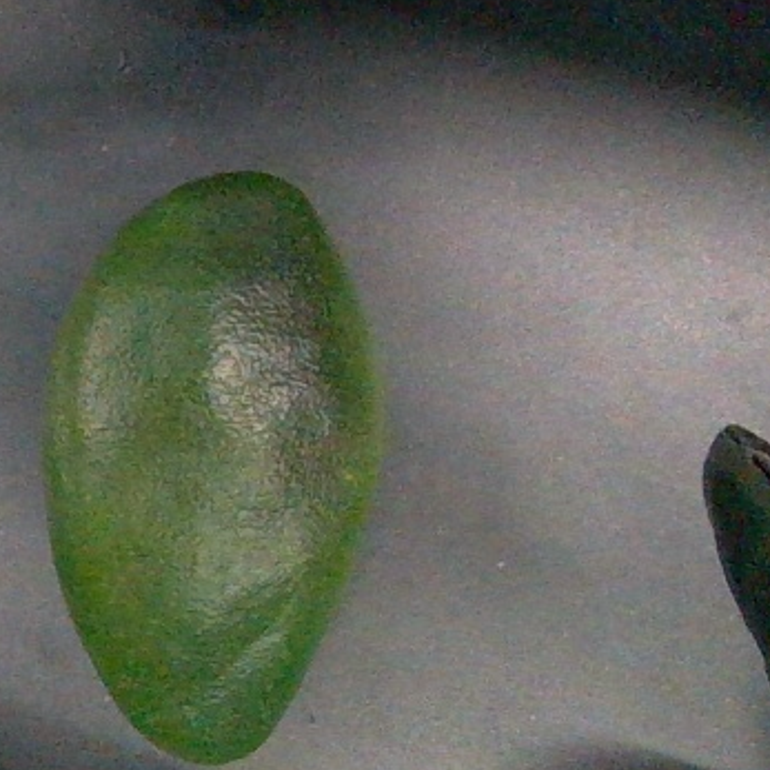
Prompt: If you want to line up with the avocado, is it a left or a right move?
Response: left

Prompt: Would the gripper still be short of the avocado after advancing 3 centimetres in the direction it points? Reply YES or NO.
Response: NO

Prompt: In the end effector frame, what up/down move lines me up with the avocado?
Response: down by 2 centimetres

